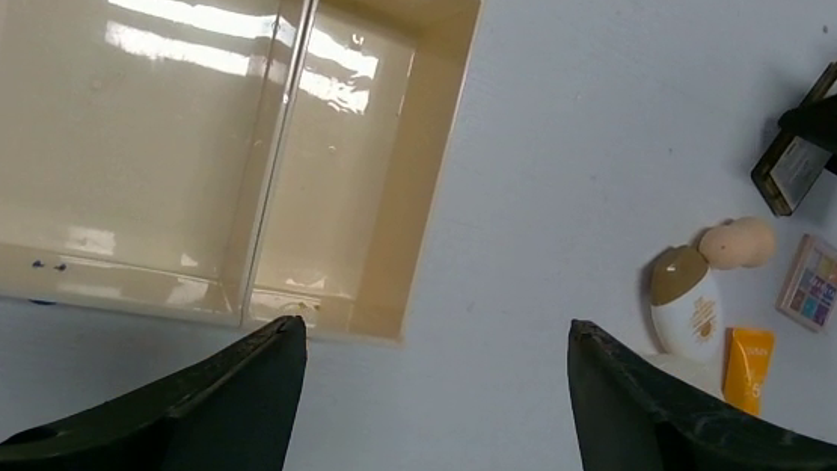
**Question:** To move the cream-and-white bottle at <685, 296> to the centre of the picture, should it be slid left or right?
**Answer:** left

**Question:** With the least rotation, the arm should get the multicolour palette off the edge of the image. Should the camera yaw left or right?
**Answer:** left

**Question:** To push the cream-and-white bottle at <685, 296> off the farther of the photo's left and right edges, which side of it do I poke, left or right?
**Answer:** right

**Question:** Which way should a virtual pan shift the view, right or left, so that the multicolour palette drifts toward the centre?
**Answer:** right

